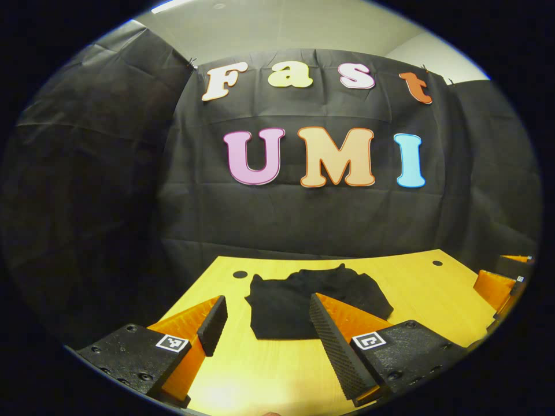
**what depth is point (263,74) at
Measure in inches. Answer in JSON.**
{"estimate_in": 30.3}

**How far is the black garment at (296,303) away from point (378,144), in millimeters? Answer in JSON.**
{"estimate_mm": 828}

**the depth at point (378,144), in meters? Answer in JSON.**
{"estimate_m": 0.736}

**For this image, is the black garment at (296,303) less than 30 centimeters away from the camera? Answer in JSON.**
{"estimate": false}

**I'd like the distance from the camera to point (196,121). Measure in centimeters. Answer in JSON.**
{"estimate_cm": 85.0}

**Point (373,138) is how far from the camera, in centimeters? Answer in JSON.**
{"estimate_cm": 73.6}

